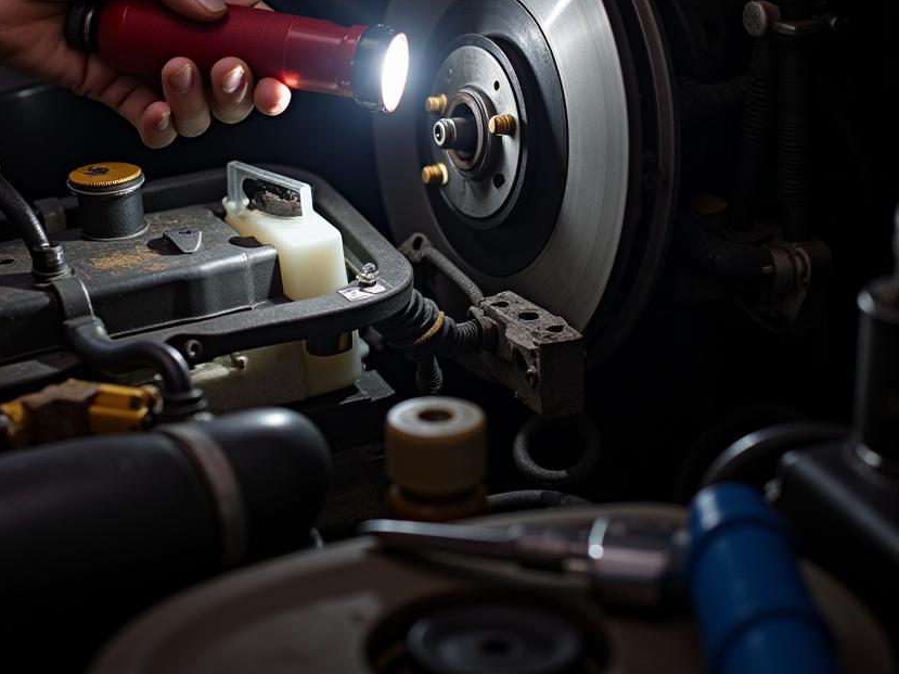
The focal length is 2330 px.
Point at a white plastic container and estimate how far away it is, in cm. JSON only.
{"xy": [297, 264], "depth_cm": 120.3}
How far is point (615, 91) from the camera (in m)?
1.194
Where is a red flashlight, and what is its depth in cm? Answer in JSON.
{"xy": [252, 42], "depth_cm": 123.2}
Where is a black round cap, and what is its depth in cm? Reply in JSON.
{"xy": [495, 646], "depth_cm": 89.1}
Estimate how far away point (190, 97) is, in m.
1.284
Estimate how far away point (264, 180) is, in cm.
125.8
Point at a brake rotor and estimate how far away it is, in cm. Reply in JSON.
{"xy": [538, 106], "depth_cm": 125.1}
